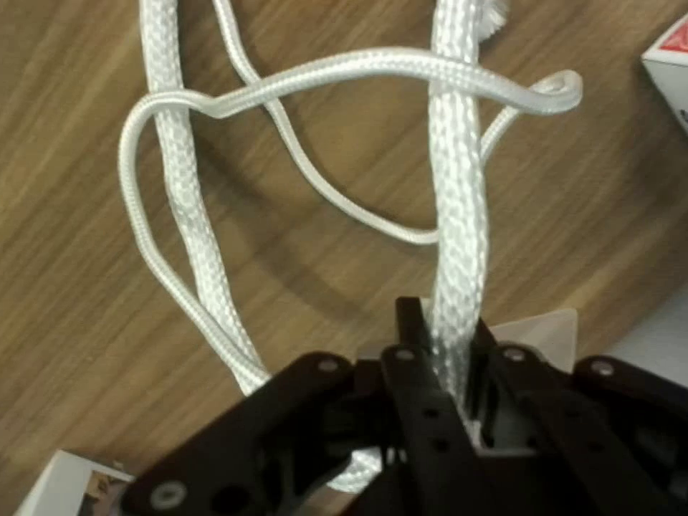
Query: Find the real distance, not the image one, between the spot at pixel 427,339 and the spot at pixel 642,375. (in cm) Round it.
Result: ~5 cm
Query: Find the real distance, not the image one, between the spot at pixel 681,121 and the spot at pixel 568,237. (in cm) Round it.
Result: ~8 cm
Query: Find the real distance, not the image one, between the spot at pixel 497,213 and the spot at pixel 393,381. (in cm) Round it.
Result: ~19 cm
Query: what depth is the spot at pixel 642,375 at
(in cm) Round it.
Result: ~12 cm
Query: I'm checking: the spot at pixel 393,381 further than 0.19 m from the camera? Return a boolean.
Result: false
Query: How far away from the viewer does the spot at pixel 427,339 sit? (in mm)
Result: ~148 mm
